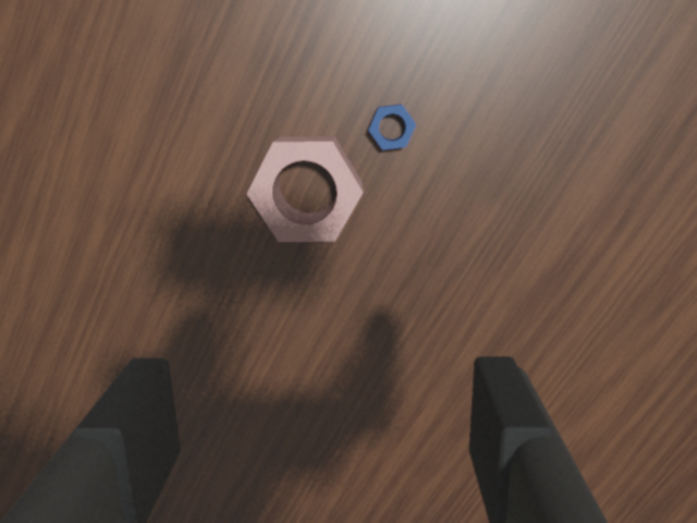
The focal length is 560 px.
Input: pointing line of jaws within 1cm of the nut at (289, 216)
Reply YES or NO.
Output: NO
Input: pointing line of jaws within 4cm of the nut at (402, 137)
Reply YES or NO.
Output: NO
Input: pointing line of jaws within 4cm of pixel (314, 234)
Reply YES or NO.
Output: YES
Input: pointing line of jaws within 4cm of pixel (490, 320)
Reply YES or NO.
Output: NO
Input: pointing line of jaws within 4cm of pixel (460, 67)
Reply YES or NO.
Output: NO
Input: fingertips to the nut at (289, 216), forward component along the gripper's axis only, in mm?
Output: 103mm
